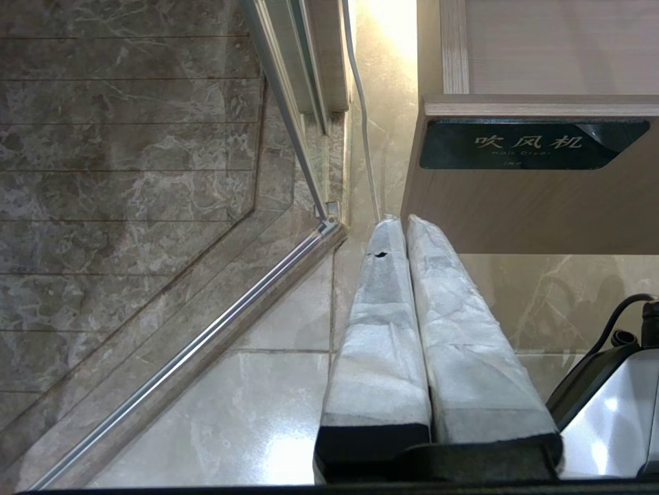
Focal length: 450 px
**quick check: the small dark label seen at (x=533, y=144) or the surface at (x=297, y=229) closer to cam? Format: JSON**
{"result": "small dark label seen at (x=533, y=144)"}

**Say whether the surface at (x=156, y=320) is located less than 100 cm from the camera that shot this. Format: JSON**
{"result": true}

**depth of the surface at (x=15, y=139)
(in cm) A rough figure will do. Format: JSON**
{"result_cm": 67}

